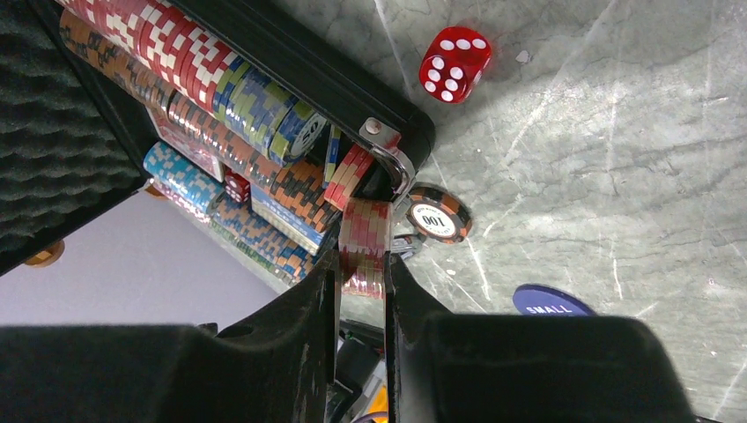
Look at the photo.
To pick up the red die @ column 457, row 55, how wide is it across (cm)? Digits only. 1.8
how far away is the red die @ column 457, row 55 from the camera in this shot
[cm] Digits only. 11.7
